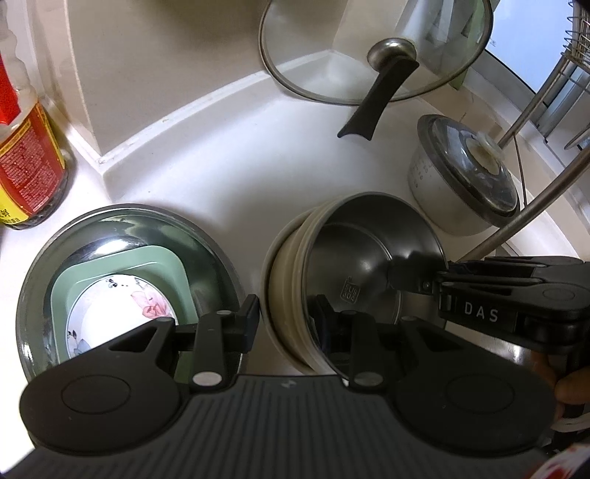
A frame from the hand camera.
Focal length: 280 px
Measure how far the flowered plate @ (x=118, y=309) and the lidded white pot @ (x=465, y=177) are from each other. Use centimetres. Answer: 38
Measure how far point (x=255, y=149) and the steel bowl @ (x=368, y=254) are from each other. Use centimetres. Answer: 21
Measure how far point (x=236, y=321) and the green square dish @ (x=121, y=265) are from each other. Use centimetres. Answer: 17
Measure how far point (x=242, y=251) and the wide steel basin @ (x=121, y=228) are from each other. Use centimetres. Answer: 12
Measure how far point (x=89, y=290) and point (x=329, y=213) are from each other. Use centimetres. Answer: 20
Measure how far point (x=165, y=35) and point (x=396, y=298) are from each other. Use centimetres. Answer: 29
